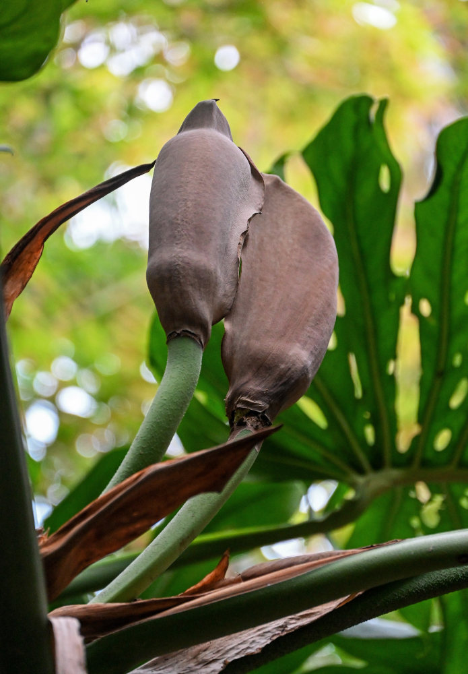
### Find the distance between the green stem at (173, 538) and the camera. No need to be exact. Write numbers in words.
eighty-seven centimetres

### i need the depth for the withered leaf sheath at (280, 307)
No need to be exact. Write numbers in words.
ninety-three centimetres

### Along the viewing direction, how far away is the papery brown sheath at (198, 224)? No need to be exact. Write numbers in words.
eighty-nine centimetres

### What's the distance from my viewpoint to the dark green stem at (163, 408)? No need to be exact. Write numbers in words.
eighty-six centimetres

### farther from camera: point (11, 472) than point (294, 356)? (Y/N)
N

